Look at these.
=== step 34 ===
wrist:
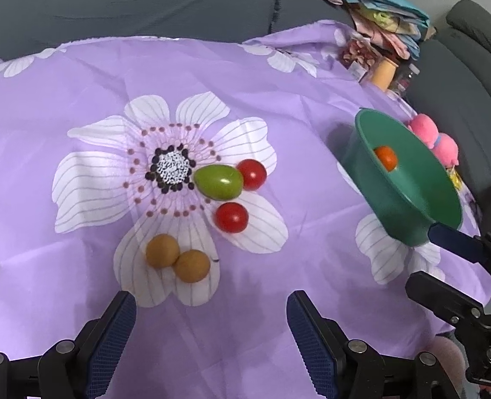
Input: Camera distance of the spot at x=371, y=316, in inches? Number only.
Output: 8.2
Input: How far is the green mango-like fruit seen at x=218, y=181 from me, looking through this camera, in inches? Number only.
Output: 9.3
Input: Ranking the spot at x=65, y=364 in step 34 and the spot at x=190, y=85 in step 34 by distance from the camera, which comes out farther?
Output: spot at x=190, y=85 in step 34
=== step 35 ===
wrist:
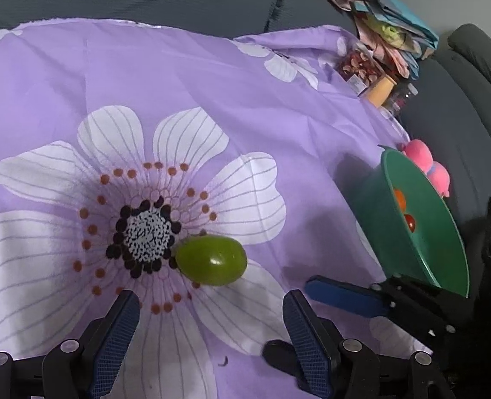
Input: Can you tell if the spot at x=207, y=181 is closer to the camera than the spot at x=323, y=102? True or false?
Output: true
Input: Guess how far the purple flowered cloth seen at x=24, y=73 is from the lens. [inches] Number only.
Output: 6.8
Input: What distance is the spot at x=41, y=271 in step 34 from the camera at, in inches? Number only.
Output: 5.6
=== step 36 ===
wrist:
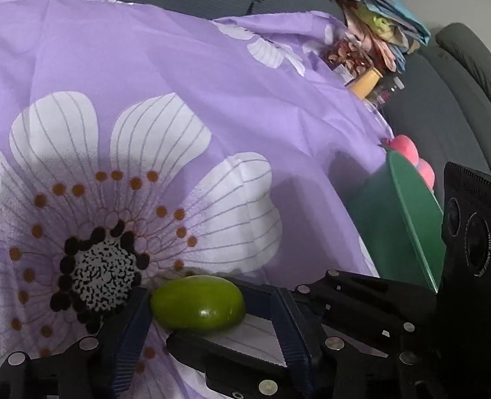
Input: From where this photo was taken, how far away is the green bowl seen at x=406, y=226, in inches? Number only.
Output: 6.9
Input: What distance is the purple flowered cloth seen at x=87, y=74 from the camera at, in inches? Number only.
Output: 6.2
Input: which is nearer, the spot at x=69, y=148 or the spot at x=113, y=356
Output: spot at x=113, y=356
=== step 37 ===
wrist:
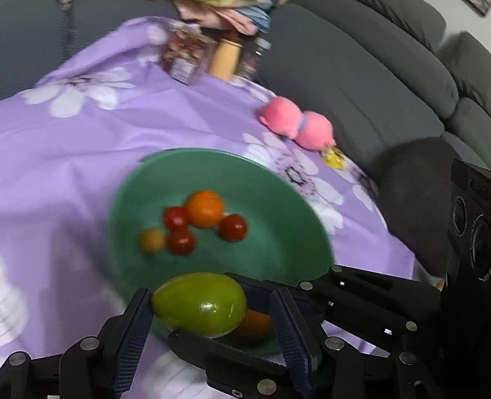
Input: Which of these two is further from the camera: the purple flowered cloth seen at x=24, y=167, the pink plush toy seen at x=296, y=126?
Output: pink plush toy
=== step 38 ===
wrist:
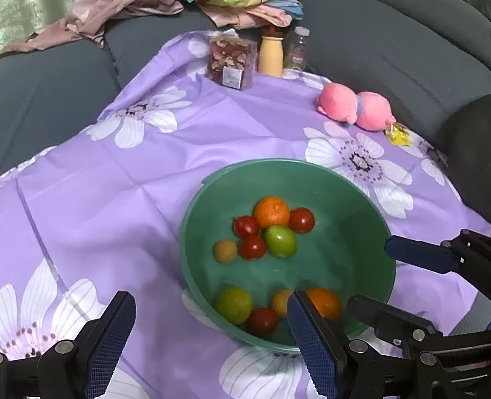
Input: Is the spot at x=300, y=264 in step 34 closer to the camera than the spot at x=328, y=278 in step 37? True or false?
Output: false
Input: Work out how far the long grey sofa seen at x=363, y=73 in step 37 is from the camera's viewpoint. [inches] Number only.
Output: 25.8
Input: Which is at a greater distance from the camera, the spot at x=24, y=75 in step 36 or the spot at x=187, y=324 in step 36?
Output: spot at x=24, y=75 in step 36
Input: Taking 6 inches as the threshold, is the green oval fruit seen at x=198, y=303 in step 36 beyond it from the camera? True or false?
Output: false
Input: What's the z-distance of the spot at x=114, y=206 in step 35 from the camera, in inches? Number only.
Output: 5.7
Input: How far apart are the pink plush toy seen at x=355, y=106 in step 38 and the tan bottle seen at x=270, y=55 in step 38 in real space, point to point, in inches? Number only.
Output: 11.0
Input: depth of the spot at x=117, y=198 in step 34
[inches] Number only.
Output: 8.2
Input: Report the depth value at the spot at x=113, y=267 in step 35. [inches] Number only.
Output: 5.4
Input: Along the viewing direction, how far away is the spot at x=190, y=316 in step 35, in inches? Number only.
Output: 6.0
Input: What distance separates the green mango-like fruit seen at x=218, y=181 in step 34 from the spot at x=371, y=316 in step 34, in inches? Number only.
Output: 7.5
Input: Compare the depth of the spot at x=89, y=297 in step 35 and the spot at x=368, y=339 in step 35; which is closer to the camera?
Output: spot at x=89, y=297 in step 35
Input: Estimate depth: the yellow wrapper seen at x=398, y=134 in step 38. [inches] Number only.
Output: 21.9
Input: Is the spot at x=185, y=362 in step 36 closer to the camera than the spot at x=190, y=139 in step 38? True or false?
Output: true
